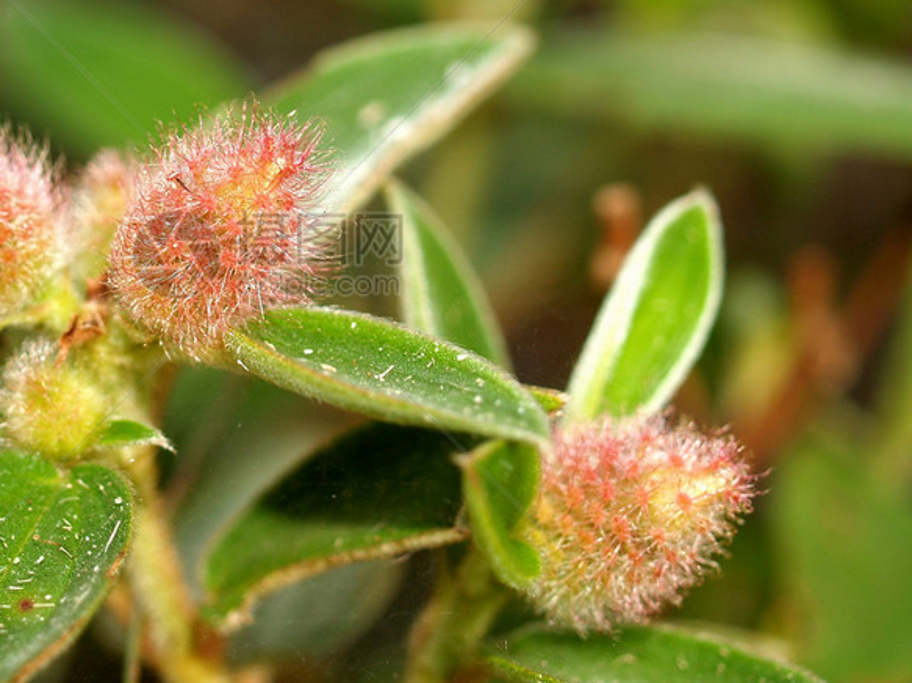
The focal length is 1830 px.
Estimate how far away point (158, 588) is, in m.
0.10
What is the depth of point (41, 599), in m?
0.08
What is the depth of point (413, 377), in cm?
8.4
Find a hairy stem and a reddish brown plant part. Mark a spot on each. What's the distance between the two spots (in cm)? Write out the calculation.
Hairy stem: pixel (180, 630), depth: about 9.7 cm
Reddish brown plant part: pixel (221, 230), depth: about 8.6 cm
Difference in the image plane: about 2.1 cm
Depth difference = 9.7 - 8.6 = 1.1 cm
Distance = sqrt(difference in the image plane^2 + depth difference^2) = sqrt(2.1^2 + 1.1^2) = 2.4 cm
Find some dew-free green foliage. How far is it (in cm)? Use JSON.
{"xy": [387, 374], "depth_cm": 8.4}
